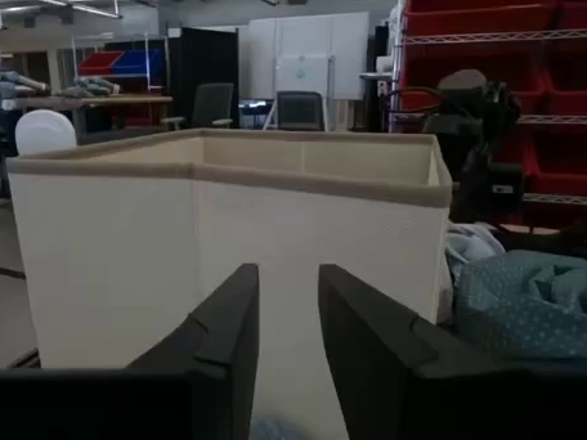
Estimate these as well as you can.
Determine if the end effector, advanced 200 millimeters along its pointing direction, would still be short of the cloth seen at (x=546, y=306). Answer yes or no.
no
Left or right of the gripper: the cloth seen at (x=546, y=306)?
right
